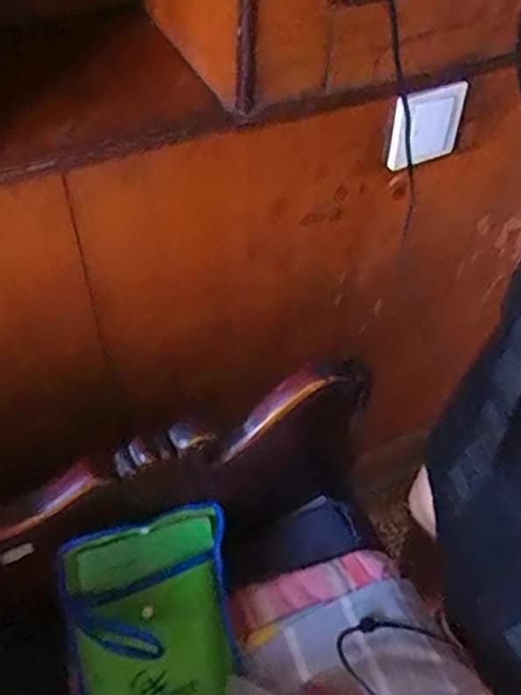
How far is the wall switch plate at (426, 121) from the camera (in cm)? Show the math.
Opposite edges: (466, 81), (388, 170)
Physical size ~ 13.2 cm
Apparent size = sqrt((466 - 388)**2 + (170 - 81)**2) = 118 px
Focal length ~ 650 px
Depth = focal length * physical size / apparent size = 650 * 13.2 / 118 = 72.7 cm
